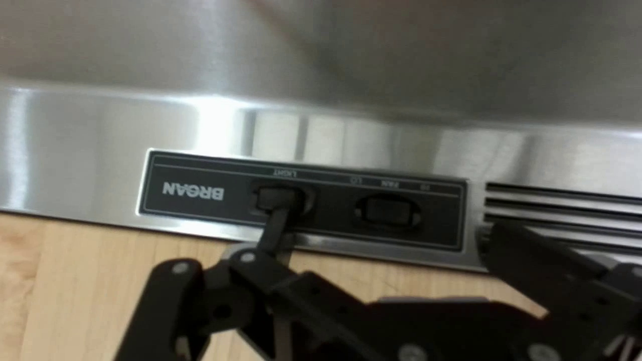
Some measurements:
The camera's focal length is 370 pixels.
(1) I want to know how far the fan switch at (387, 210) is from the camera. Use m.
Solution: 0.152 m.
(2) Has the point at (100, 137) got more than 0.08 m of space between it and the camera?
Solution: Yes.
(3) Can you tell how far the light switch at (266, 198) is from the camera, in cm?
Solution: 16.0 cm.
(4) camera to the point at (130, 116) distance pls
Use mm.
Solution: 177 mm.
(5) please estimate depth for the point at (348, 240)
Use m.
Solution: 0.156 m.
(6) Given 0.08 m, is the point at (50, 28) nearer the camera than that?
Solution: No.
